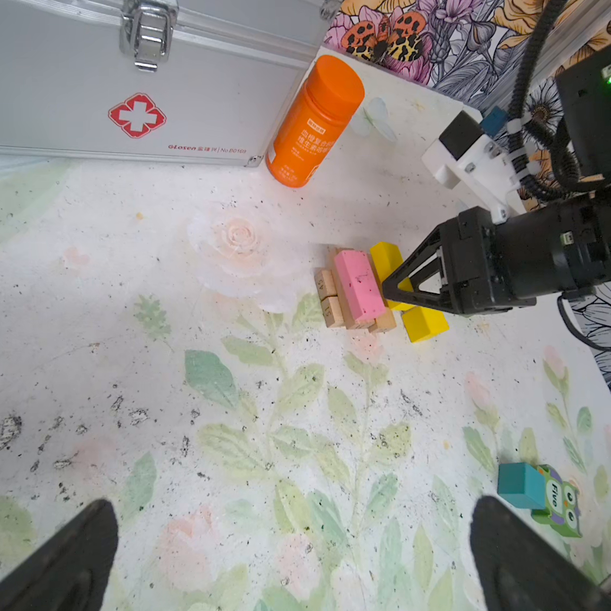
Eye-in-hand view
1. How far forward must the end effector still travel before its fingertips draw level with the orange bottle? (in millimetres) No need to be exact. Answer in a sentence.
Only counting the approach direction, the orange bottle is forward of the fingertip plane by 305 millimetres.
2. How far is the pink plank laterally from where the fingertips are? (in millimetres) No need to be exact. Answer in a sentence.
With respect to the gripper tips, the lateral displacement of the pink plank is 58 millimetres right.
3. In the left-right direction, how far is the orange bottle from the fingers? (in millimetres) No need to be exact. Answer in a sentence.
The arm's lateral step to align the jaws with the orange bottle is 21 millimetres right.
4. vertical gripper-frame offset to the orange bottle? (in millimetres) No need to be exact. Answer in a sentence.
In the gripper frame, the vertical correction needed to align with the orange bottle is 84 millimetres up.
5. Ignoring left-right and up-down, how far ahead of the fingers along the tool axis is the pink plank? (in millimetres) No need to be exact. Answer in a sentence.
Measured along the approach axis, the fingertips are short of the pink plank by 240 millimetres.
